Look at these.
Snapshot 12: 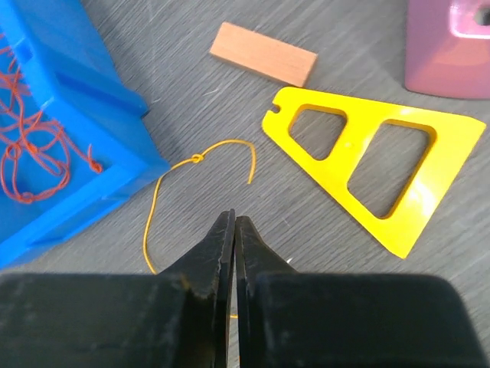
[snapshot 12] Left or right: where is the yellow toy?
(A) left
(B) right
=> B
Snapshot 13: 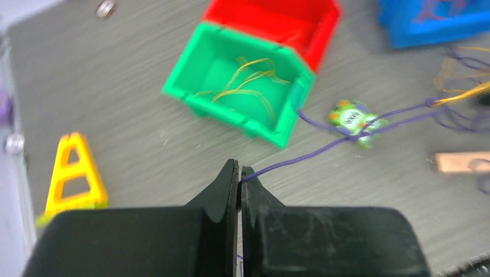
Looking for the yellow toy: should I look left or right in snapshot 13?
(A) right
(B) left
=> B
